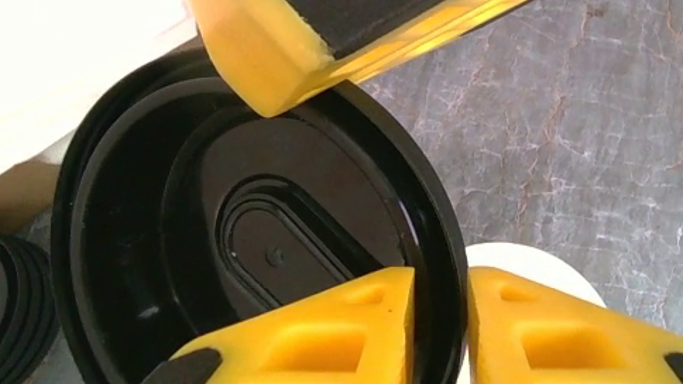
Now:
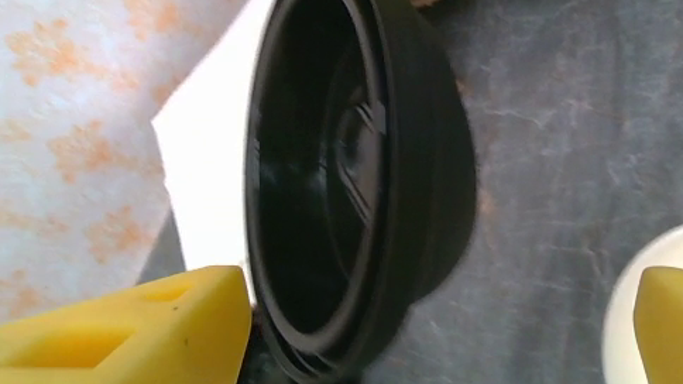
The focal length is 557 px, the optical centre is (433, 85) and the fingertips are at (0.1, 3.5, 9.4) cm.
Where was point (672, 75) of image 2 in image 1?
[470, 91]
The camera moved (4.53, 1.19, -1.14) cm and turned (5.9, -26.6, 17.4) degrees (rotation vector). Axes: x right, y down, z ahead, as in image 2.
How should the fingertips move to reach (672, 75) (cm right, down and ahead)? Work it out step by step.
Same point in image 1: (470, 91)
Lens distortion: small
With the camera's turn undone = (470, 91) rotated by (-5.9, 26.6, -17.4) degrees = (766, 97)
Shift in x = 766 - 672 = 94 px
Pixels from centre = 766 - 433 = 333 px
Depth = (focal length * move right - pixels from centre * move ahead) / shift = (557 * 4.53 - 333 * (-1.14)) / 94 = (2523.21 - (-379.62)) / 94 = 2902.83 / 94 = 30.9 cm
Right of the camera = (x - centre x) * depth / focal length = (672 - 433) * 30.9 / 557 = 13.3 cm
Down from the camera = (y - centre y) * depth / focal length = (75 - 85) * 30.9 / 557 = -0.6 cm
Offset = (right, down, depth) - fingertips = (13.3, -0.6, 30.9) - (0.1, 3.5, 9.4) = (13.2, -4.1, 21.5) cm
Between the fingers? no
